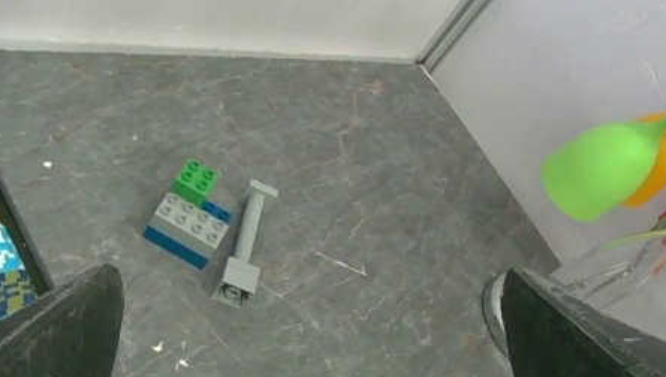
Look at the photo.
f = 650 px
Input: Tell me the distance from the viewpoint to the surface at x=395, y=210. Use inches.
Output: Approx. 31.7 inches.
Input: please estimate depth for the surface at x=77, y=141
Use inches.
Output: Approx. 24.7 inches.
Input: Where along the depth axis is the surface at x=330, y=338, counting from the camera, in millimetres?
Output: Approx. 630 millimetres.
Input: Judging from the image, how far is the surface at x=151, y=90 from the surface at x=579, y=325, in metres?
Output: Approx. 0.673 metres.
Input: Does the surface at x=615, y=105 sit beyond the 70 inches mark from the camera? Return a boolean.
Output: False
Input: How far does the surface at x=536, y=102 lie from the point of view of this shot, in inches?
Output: Approx. 38.3 inches.
